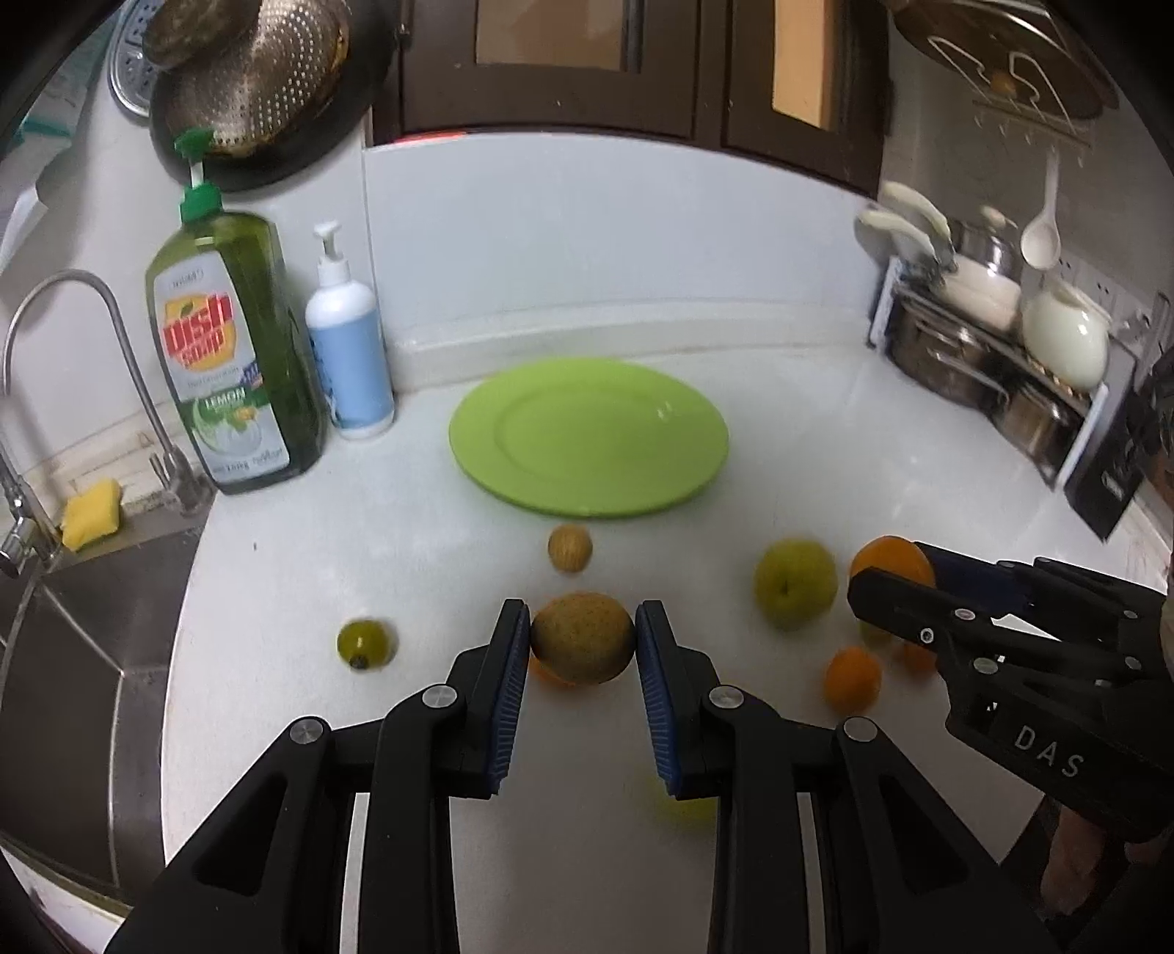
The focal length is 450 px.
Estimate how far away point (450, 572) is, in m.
0.259
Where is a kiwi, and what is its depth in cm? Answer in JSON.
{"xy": [582, 637], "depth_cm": 11.1}
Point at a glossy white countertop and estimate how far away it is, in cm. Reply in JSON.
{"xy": [843, 456], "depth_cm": 37.0}
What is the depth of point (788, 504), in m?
0.315
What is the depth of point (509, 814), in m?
0.158
